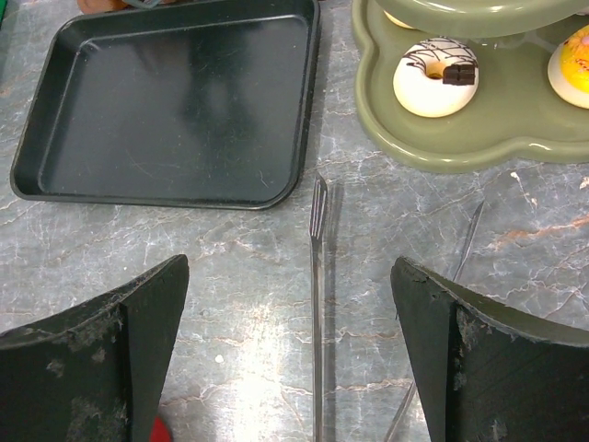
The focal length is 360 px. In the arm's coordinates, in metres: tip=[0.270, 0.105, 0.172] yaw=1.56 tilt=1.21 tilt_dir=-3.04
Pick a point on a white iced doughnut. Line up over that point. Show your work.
White iced doughnut: pixel (434, 75)
Spot straight below the gripper: (342, 300)
Error right in the picture ≈ 0.091 m
Error up in the picture ≈ 0.176 m
Picture right, in the arm's axes = (cos(yaw), sin(yaw)) = (cos(1.56), sin(1.56)) = (0.011, 1.000)
Picture up, in the arm's axes = (-sin(yaw), cos(yaw)) = (-1.000, 0.011)
Move = error right × picture right + error up × picture up = 0.091 × (0.011, 1.000) + 0.176 × (-1.000, 0.011) = (-0.175, 0.093) m
Goal = tip + move = (0.270, 0.105) + (-0.175, 0.093) = (0.095, 0.198) m
Length of the move = √((-0.175)² + 0.093²) = 0.198 m
Lined up to begin with (within 0.02 m)? 0.198 ≥ 0.02, so no
